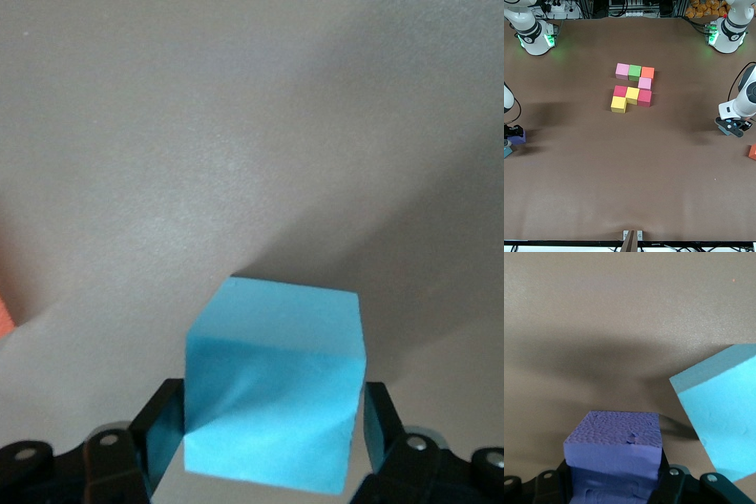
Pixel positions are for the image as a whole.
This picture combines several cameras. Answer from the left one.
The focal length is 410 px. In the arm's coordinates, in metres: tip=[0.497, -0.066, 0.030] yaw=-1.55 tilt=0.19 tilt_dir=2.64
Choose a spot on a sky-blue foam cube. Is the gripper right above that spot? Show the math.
Sky-blue foam cube: at (276, 384)
Where the gripper would land: (274, 410)
Error right in the picture ≈ 0.005 m
Error up in the picture ≈ 0.025 m
Picture right, in the arm's axes = (cos(yaw), sin(yaw)) = (cos(-1.55), sin(-1.55)) = (0.021, -1.000)
Picture up, in the arm's axes = (-sin(yaw), cos(yaw)) = (1.000, 0.021)
Move = error right * picture right + error up * picture up = 0.005 * (0.021, -1.000) + 0.025 * (1.000, 0.021) = (0.025, -0.004) m
Target = tip + move = (0.497, -0.066) + (0.025, -0.004) = (0.522, -0.070) m
Distance to move = sqrt(0.025^2 + (-0.004)^2) = 0.025 m
Lined up (within 0.02 m)? 0.025 >= 0.02, so no
